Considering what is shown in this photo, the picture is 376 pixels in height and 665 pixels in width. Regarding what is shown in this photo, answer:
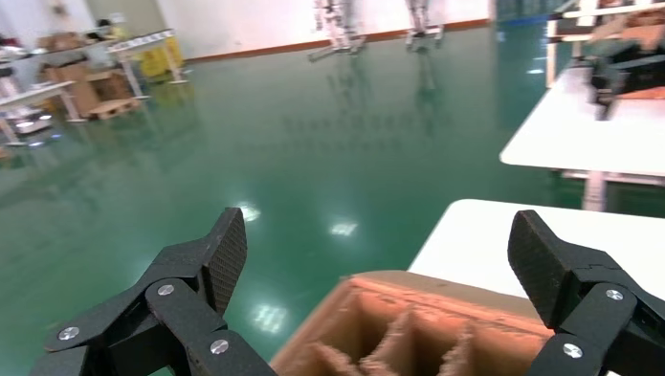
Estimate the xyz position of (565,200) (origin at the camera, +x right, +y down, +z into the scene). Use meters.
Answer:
(1.413, 0.075, 2.433)

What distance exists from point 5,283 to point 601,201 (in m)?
3.164

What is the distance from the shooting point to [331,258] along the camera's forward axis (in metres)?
2.254

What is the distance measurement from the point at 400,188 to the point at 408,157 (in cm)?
46.3

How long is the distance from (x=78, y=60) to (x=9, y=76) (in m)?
0.892

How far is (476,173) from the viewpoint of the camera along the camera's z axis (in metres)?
2.851

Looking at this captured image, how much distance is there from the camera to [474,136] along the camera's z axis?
11.062 ft

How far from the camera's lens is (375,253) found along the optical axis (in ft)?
7.395

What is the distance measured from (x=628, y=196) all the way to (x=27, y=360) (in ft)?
10.180

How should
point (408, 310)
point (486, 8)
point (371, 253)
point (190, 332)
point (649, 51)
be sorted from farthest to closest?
point (486, 8)
point (371, 253)
point (408, 310)
point (649, 51)
point (190, 332)

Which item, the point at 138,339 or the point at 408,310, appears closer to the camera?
the point at 138,339

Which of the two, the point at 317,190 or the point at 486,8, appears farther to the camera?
the point at 486,8

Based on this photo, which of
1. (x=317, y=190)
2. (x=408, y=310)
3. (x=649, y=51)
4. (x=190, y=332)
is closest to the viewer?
(x=190, y=332)

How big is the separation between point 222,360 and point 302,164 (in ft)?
10.676

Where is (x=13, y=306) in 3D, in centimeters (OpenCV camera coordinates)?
(-177.0, 66.3, 238.0)

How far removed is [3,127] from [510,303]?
6325mm

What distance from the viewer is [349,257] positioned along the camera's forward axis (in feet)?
7.371

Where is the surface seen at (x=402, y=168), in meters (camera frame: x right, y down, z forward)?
(0.518, -0.140, 3.056)

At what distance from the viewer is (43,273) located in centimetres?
261.5

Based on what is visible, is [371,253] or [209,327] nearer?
[209,327]

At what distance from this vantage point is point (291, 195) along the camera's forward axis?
290.2cm

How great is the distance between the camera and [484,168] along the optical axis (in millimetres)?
2905

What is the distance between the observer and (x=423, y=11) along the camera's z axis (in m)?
6.720
